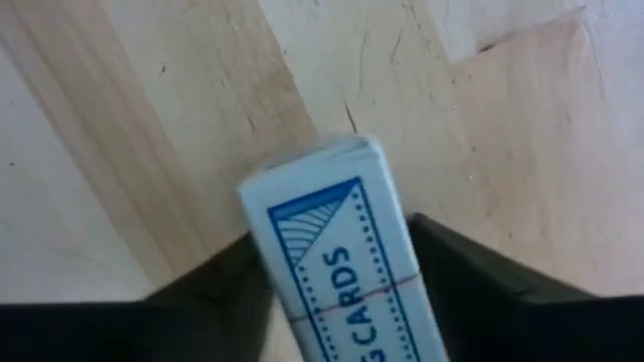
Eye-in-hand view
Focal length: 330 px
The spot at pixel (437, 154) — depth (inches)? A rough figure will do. Somewhere near 4 in.
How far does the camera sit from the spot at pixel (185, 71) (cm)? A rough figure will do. Somewhere near 10 cm.
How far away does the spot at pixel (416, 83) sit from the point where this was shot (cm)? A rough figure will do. The spot at pixel (416, 83) sits about 10 cm away.
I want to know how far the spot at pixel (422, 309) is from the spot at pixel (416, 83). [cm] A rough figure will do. Close to 7 cm.
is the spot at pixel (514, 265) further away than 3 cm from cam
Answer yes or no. Yes.
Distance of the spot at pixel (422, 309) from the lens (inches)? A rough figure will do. That's 3 in.
